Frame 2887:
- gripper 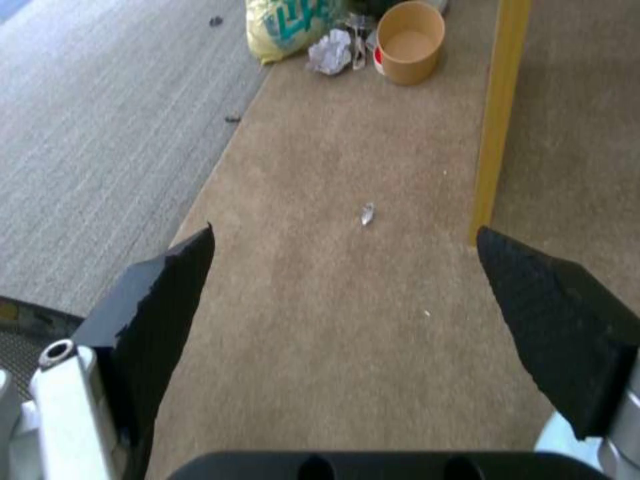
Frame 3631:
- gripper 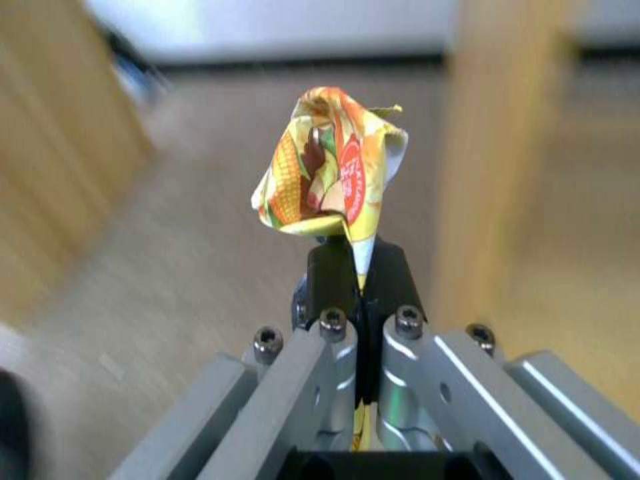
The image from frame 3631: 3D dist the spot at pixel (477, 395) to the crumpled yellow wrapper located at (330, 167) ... 8.1cm.
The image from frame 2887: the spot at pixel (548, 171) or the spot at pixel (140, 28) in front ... The spot at pixel (548, 171).
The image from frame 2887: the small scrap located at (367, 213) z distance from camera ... 57.3cm.
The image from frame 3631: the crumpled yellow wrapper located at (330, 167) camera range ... 13.0cm.
